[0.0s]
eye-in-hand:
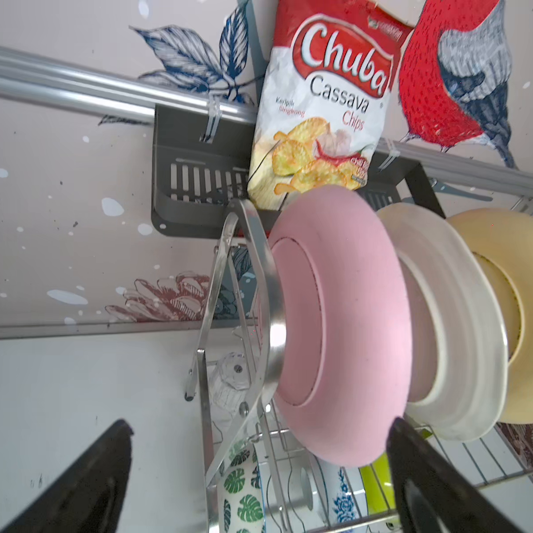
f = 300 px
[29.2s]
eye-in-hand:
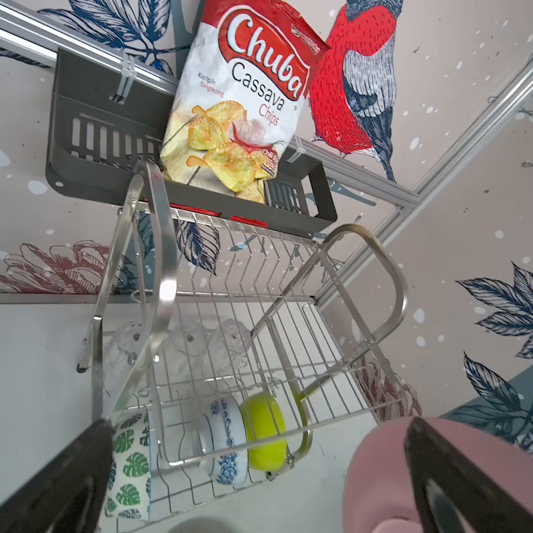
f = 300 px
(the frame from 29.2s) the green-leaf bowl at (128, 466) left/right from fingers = Left 14 centimeters.
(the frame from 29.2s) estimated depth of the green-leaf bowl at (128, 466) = 33 centimeters.
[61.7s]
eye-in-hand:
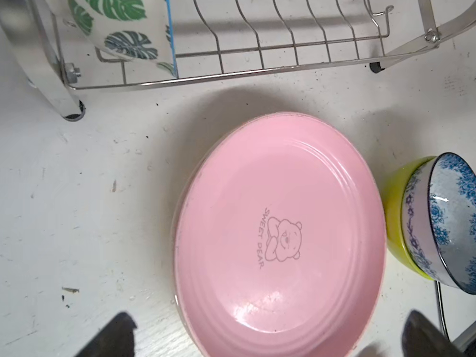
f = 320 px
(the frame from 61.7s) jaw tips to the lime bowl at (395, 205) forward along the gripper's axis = 18 centimeters.
